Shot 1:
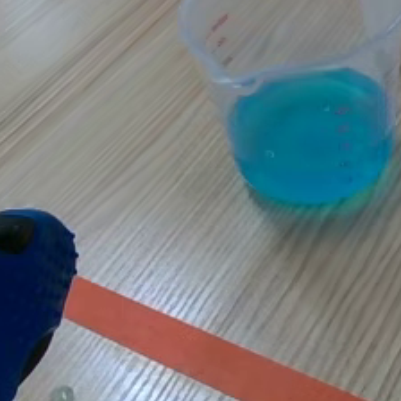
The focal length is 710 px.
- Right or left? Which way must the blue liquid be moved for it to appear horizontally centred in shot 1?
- left
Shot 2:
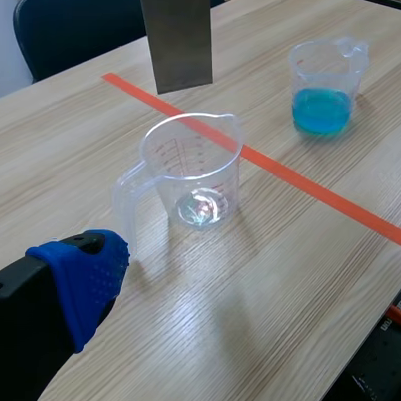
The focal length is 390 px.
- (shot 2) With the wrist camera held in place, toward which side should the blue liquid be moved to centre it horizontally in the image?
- left
